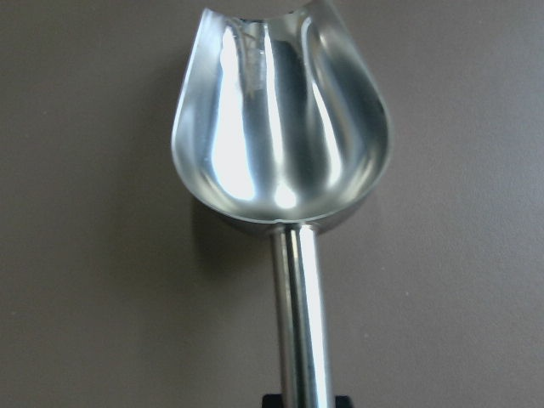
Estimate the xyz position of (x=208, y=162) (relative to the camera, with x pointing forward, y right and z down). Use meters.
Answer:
(0.190, -0.031, -0.019)

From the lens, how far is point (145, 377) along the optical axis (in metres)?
0.184

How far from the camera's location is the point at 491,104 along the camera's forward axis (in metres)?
0.211

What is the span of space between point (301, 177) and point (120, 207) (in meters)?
0.098

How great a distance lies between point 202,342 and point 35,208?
117 mm

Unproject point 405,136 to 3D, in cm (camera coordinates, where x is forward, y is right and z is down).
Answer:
(20.9, 7.1, -3.5)

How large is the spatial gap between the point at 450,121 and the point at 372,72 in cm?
5.0

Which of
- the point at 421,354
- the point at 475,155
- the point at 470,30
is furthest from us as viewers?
the point at 470,30

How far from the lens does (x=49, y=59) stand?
24.0cm

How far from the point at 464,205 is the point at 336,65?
0.323 feet

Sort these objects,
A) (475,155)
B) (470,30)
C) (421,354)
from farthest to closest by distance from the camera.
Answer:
(470,30) > (475,155) > (421,354)

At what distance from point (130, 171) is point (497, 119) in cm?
19.9

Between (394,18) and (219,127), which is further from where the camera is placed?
(394,18)

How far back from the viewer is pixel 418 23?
0.748 feet

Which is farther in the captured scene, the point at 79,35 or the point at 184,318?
the point at 79,35

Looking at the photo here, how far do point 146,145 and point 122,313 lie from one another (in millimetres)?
90

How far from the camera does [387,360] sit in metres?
0.179

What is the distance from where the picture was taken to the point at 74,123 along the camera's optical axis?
0.226 meters

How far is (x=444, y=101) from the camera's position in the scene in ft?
0.699

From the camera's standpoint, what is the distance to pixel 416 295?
18.6cm

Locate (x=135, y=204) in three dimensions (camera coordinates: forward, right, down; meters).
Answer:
(0.209, -0.073, 0.001)

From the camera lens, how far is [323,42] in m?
0.219
